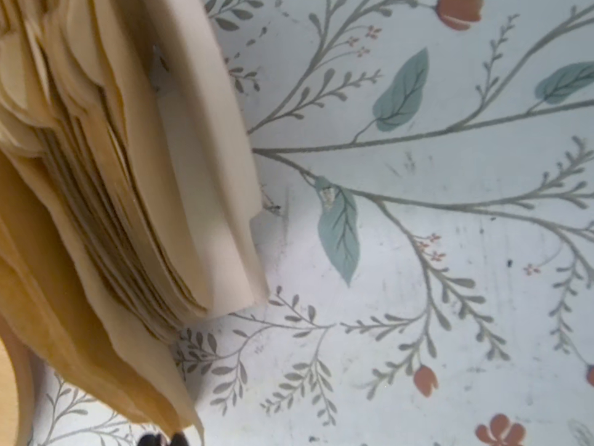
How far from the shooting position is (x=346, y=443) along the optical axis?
0.178 m

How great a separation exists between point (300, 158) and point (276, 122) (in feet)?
0.054

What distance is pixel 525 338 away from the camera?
7.25 inches

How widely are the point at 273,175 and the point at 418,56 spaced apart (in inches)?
2.66

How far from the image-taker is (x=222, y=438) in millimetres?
172

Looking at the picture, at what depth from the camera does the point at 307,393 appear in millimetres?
176

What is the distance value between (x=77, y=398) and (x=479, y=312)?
16.5 cm

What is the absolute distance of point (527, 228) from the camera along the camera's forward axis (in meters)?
0.184

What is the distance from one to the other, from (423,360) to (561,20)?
0.125 meters

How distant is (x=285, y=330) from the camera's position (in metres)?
0.175

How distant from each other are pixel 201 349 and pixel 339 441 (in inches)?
2.48

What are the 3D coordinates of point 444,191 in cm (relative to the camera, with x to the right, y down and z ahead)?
(5.1, -1.1, 18.1)

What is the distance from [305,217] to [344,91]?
0.161ft

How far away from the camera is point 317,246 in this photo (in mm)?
176

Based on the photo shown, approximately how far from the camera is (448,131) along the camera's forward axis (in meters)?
0.181

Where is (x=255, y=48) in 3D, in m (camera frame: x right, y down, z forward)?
(-0.018, -0.067, 0.173)

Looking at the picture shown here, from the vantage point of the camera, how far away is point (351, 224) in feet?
0.583

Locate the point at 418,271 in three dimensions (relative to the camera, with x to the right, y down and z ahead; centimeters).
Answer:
(4.2, 1.7, 18.0)
